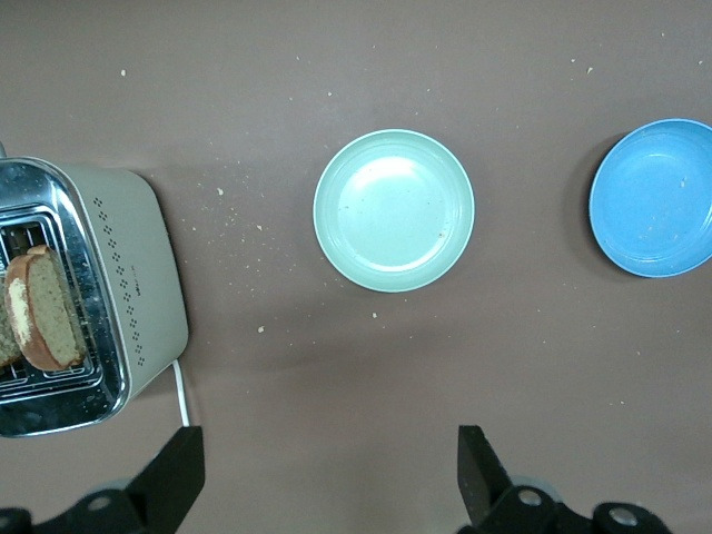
Operator: Of the right or left border of the picture, which does the toaster sit nearer to?
A. right
B. left
Robot: B
Operator: Should a rope on the toaster be pulled rightwards to centre it in the frame?
A. yes
B. no
Robot: A
